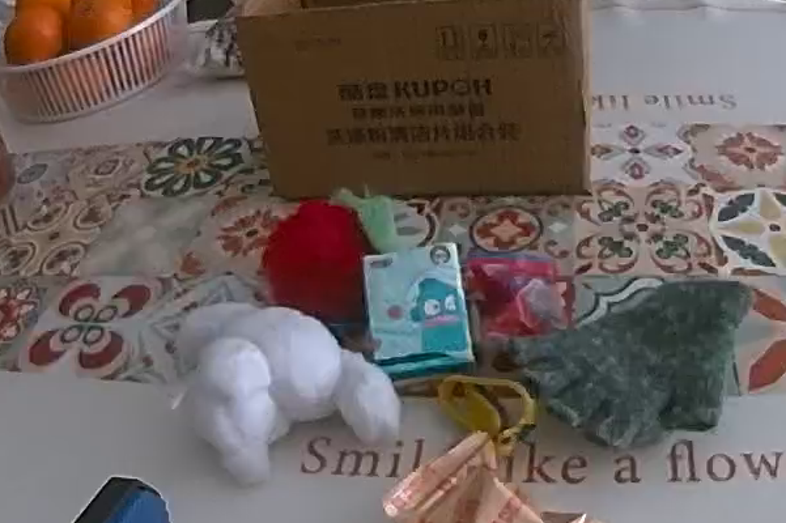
Prompt: Imagine someone sliding the teal tissue pack at pixel (417, 313) over to the green knit glove at pixel (640, 362). Right or left, in the image?
Response: right

Prompt: Given that the green knit glove at pixel (640, 362) won't move, must the red pompom at pixel (317, 254) go left or right to reach it?
Response: right

Prompt: Which horizontal direction in the frame leads the open cardboard box at pixel (421, 101) to the green knit glove at pixel (640, 362)?
Response: right

Prompt: Picture-wise, does getting the white plush toy at pixel (267, 378) to the open cardboard box at pixel (421, 101) require moving it down or up?
Response: up

